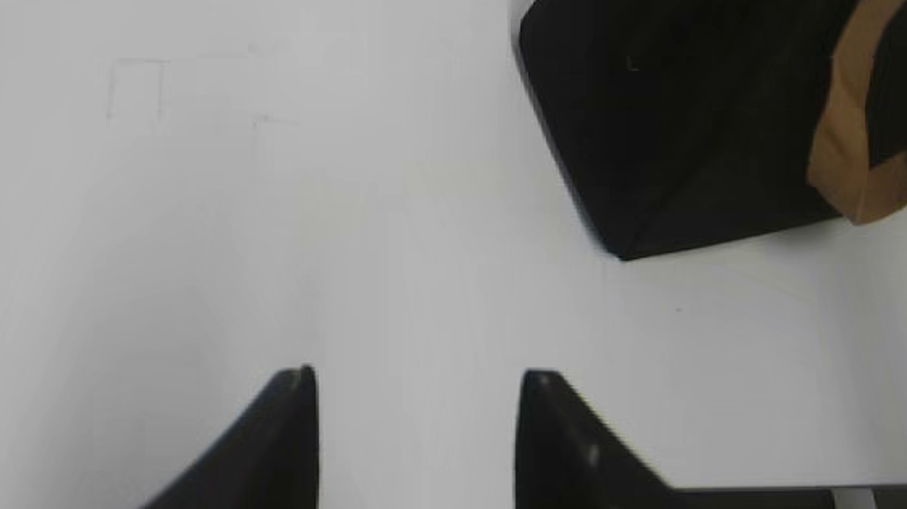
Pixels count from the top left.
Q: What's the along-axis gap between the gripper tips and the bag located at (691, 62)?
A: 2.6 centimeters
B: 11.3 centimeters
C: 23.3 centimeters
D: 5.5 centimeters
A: C
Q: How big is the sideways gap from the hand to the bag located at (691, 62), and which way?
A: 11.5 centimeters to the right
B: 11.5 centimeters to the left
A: A
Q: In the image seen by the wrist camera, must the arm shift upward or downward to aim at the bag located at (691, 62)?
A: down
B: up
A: B
